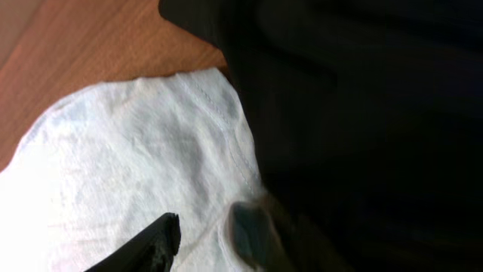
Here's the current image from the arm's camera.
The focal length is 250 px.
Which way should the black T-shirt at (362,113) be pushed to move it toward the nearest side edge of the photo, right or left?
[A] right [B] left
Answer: [A] right
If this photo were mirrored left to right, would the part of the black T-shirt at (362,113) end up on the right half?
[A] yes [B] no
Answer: [B] no
